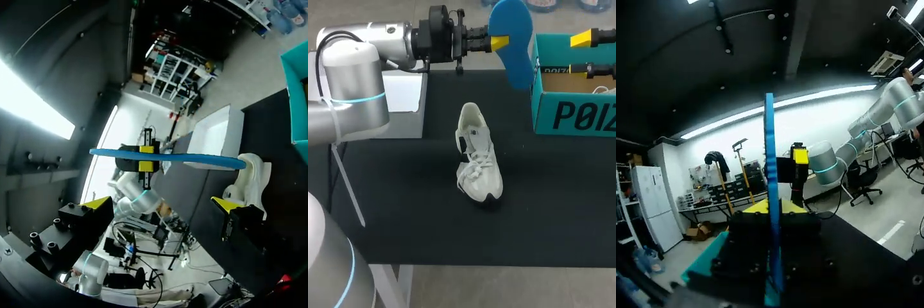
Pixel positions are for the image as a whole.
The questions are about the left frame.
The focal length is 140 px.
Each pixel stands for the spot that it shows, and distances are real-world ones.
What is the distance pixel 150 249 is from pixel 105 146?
3881 mm

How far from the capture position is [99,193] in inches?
187.78

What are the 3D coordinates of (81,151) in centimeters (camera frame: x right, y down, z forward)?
(-281.8, -7.5, 473.0)

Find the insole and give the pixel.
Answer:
(167,156)

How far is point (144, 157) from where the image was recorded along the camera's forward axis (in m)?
0.182

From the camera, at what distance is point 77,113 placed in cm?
377.3

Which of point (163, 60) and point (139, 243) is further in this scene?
point (163, 60)

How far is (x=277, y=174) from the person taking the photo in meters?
0.286

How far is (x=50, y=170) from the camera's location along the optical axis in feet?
8.957

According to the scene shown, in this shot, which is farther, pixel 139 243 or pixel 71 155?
pixel 71 155

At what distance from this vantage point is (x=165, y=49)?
262.9 centimetres

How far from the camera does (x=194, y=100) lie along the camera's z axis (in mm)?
3653

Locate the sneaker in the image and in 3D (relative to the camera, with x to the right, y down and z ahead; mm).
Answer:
[247, 176], at (307, 77, 365)

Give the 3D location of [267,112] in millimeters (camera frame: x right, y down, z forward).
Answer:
(449, -165, 384)

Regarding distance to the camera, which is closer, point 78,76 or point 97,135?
point 78,76

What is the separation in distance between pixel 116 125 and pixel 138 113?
960mm

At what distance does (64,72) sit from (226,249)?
12.290ft

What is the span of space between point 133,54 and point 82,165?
4418mm

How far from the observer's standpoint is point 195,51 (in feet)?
8.361
